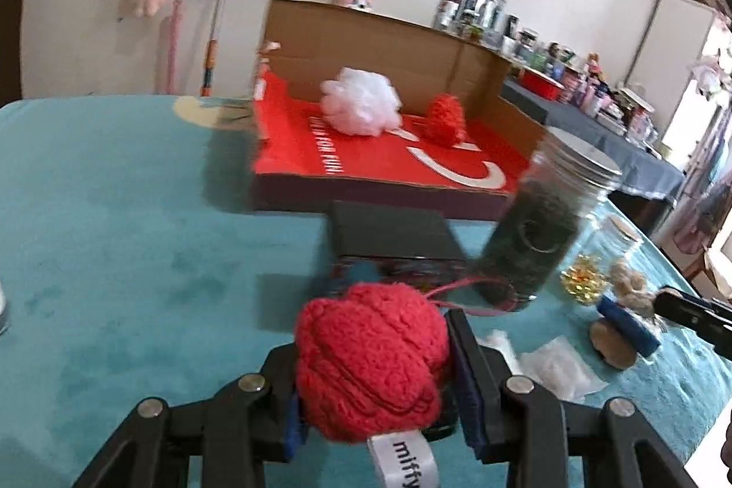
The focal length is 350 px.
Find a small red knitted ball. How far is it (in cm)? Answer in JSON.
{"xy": [446, 128], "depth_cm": 45.1}
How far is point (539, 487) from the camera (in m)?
0.047
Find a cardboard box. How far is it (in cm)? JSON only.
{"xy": [315, 48], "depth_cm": 42.0}
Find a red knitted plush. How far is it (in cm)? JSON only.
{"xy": [372, 350], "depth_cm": 8.6}
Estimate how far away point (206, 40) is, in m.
1.045
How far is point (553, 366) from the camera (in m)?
0.205
